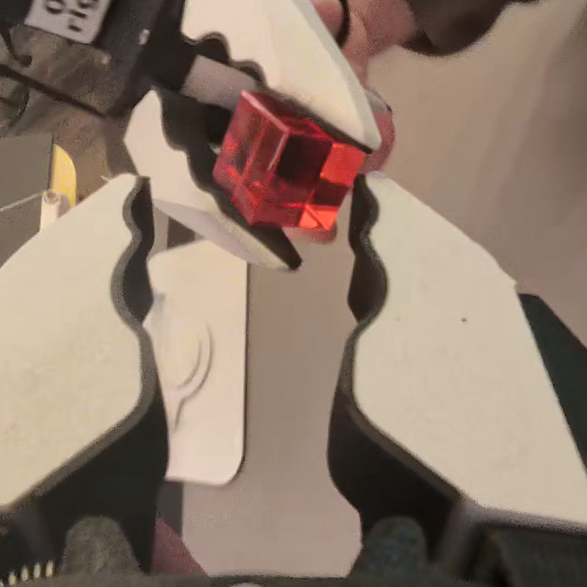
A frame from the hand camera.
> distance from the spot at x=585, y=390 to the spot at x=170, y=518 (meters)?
0.528 meters.
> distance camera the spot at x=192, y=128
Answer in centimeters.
18.0 centimeters.
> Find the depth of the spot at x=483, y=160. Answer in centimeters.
40.1 centimeters.
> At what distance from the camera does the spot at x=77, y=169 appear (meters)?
2.386 meters.
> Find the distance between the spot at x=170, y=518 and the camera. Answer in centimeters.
54.8 centimeters.
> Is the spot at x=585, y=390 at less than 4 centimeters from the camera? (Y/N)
N.
